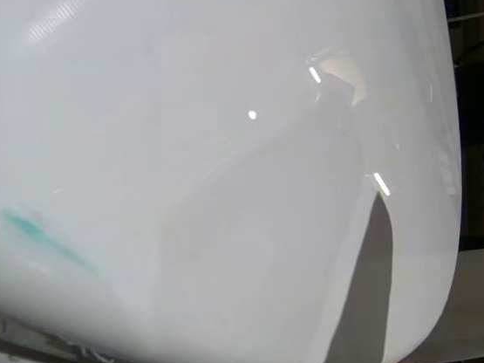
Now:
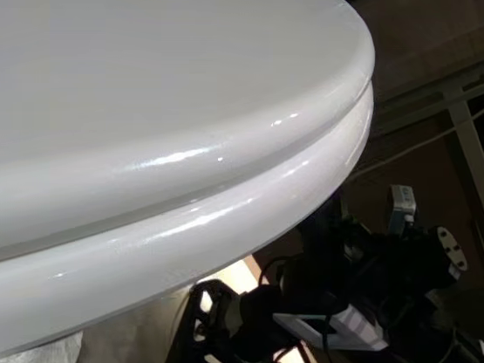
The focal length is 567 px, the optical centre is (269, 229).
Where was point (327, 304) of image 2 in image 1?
out of view
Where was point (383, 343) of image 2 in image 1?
out of view
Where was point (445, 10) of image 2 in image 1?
out of view
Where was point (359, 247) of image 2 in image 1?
out of view
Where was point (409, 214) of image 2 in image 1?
out of view
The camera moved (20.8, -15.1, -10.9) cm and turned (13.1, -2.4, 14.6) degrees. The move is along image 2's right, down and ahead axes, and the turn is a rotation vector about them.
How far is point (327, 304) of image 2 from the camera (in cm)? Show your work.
Same point in image 1: out of view, so can't triangulate
Depth ≈ 60.7 cm
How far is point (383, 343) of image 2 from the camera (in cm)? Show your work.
Same point in image 1: out of view, so can't triangulate
Depth ≈ 63.8 cm
